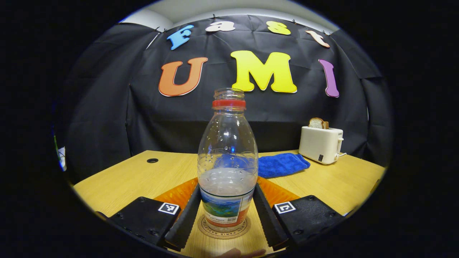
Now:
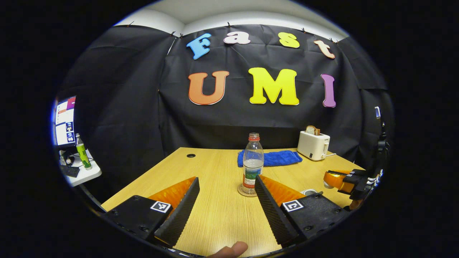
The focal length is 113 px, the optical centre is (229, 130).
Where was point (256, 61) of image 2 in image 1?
[240, 45]
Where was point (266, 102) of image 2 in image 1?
[255, 89]
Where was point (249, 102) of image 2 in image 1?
[231, 90]
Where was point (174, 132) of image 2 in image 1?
[142, 131]
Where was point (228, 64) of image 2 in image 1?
[208, 50]
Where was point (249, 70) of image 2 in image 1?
[232, 53]
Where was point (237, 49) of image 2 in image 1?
[220, 35]
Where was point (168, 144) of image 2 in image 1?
[136, 146]
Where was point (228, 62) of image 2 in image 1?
[208, 48]
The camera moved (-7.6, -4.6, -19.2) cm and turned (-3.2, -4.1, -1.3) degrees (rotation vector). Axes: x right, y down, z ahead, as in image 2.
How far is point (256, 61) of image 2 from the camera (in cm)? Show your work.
In image 1: (240, 45)
Lens distortion: too large to triangulate
Depth ≈ 64.2 cm
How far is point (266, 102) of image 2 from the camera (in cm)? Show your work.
In image 1: (255, 89)
Lens distortion: too large to triangulate
Depth ≈ 66.8 cm
